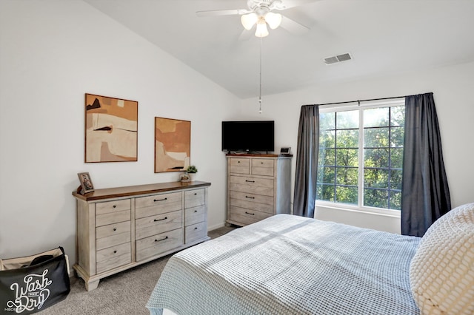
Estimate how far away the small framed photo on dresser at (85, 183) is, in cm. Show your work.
Endpoints: (83, 172), (87, 193)
Physical size: about 23.0 cm
Size in pixels = sqrt((87 - 83)^2 + (193 - 172)^2) = 21 px
Focal length: about 230 px
Depth = focal length * physical size / size in pixels = 230 * 23.0 / 21 = 251.9 cm
